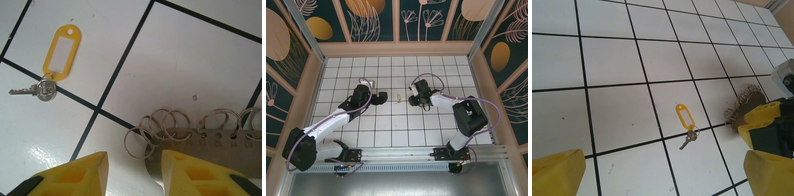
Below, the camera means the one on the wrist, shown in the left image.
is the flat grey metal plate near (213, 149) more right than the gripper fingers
Yes.
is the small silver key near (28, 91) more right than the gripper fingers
No.
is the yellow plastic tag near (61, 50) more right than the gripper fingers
No.
